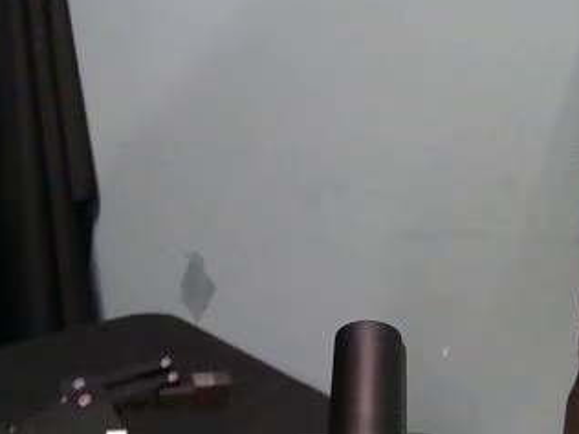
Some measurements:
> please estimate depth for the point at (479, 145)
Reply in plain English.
From where the picture was taken, the point at (479, 145) is about 47cm away.
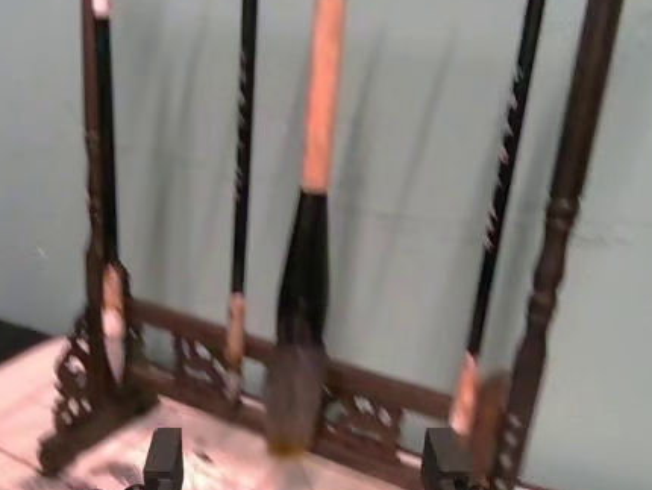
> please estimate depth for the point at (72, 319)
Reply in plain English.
From where the picture was taken, the point at (72, 319) is about 53cm away.
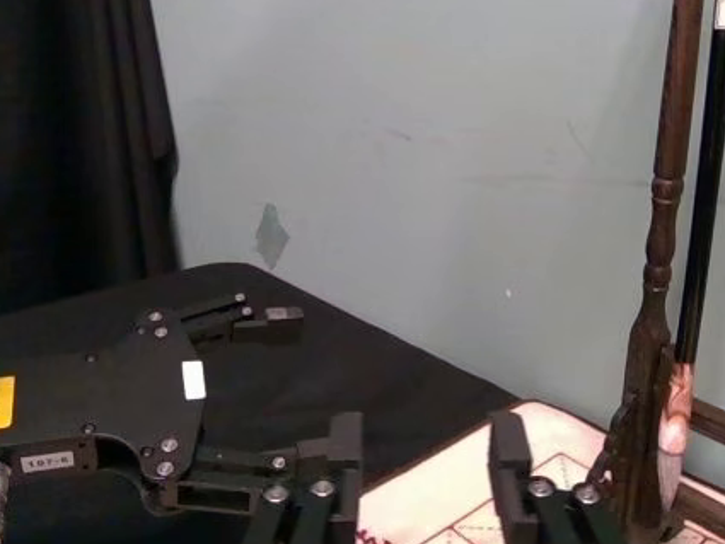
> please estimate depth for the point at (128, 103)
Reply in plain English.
From where the picture was taken, the point at (128, 103) is about 88cm away.
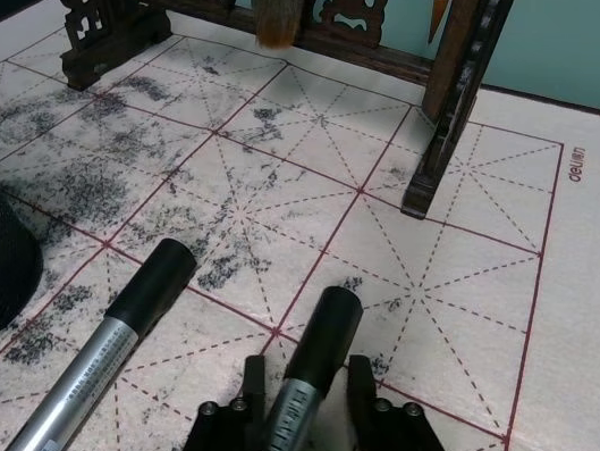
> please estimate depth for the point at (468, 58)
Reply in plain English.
From where the picture was taken, the point at (468, 58) is about 21cm away.
